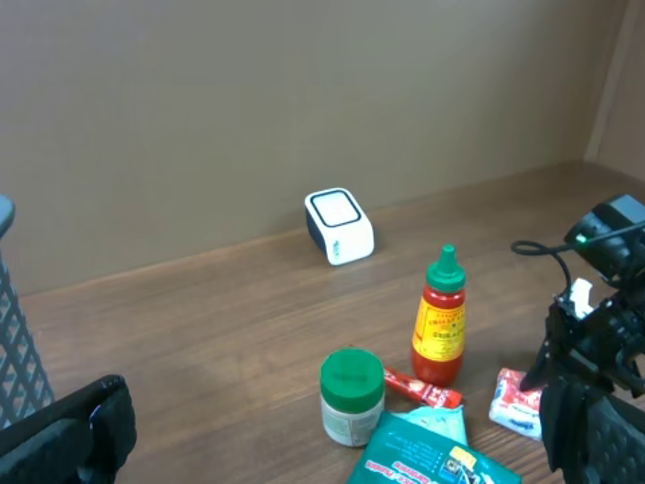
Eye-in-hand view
How far must I translate sideways so my jaws align with the bottle at 440,328? Give it in centimeters. Tell me briefly.
Around 10.4 cm to the right.
need to line up on the packet at 413,456, how much each way
Give it in centimeters. Answer in a sentence.
I'd say 6.3 cm to the right and 27.4 cm down.
Teleop check — nudging the hand 44 cm forward, would it still be short of the bottle at 440,328? Write 1 for yes and 0 for no.
0
What forward advance puts the fingertips level with the packet at 413,456? Give it in centimeters. Tell me briefly.
About 19.8 cm along the axis.
